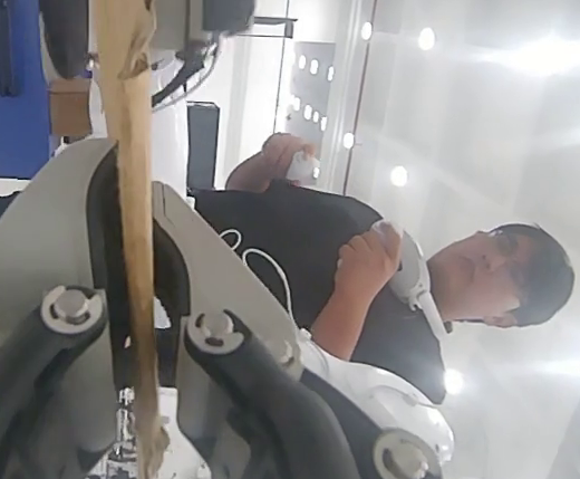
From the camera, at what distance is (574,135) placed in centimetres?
545.4

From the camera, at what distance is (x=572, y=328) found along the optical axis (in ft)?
18.353

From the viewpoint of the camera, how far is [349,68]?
748.4 centimetres

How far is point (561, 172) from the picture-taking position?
558.5 cm

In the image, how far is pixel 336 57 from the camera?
747.1 cm

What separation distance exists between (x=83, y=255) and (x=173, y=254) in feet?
0.064

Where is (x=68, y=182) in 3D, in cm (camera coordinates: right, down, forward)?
(-4.7, -1.2, 11.0)

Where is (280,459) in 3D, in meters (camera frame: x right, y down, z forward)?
(-0.001, 0.029, 0.076)

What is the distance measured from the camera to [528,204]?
230.76 inches

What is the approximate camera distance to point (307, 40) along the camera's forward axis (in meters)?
7.370

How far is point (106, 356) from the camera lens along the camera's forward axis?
8.9 centimetres

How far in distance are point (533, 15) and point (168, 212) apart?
6416 millimetres

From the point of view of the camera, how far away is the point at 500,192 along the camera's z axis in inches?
239.49

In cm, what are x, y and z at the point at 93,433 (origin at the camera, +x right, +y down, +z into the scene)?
(-3.4, 3.5, 9.1)
